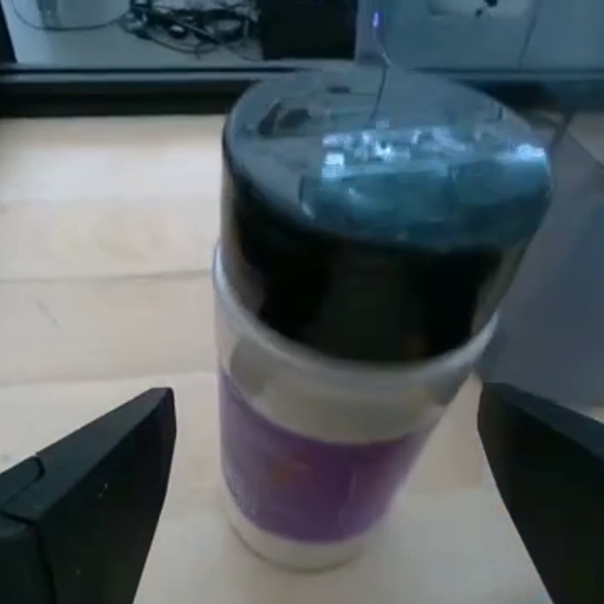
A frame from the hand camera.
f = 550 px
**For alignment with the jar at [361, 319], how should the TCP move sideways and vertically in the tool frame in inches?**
0.1 inches right, 1.2 inches up.

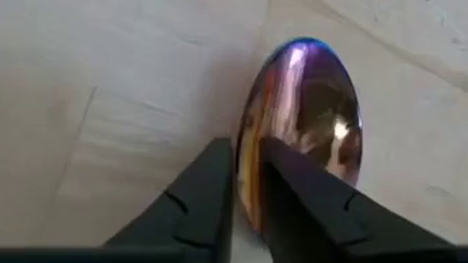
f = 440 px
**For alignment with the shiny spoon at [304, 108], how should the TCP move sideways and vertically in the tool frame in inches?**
0.7 inches right, 0.3 inches up.

